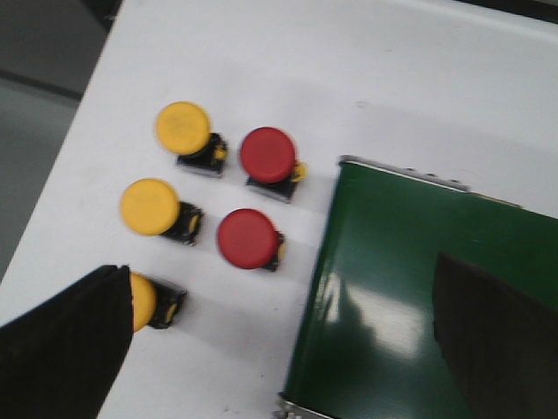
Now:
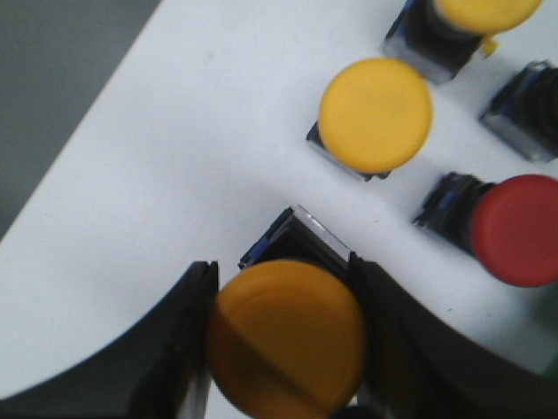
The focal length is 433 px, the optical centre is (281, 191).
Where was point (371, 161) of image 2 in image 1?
[152, 228]
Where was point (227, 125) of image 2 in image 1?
[101, 240]
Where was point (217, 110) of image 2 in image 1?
[93, 233]
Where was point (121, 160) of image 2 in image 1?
[39, 284]
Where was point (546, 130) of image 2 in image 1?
[263, 185]
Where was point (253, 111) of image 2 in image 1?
[116, 226]
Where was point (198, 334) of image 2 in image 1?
on the gripper
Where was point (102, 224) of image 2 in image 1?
hidden
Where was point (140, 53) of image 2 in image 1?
[39, 215]
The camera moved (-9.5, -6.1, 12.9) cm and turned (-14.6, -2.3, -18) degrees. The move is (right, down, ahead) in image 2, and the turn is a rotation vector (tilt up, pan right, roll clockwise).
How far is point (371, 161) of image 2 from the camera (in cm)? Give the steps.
In image 1: (152, 228)
Lens distortion: small
Without the rotation = (152, 228) rotated by (14.6, 2.3, 18) degrees = (180, 79)
Disparity in x = 180 - 371 = -191 px
Pixels from centre = 180 - 281 = -101 px
Depth = (focal length * move right - pixels from centre * move ahead) / disparity = (433 * (-9.5) - (-101) * 12.9) / (-191) = (-4113.5 - (-1302.9)) / (-191) = -2810.6 / (-191) = 14.7 cm
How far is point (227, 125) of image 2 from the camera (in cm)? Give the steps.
In image 1: (101, 240)
Lens distortion: small
Without the rotation = (101, 240) rotated by (14.6, 2.3, 18) degrees = (129, 75)
Disparity in x = 129 - 227 = -98 px
Pixels from centre = 129 - 281 = -152 px
Depth = (focal length * move right - pixels from centre * move ahead) / disparity = (433 * (-9.5) - (-152) * 12.9) / (-98) = (-4113.5 - (-1960.8)) / (-98) = -2152.7 / (-98) = 22.0 cm
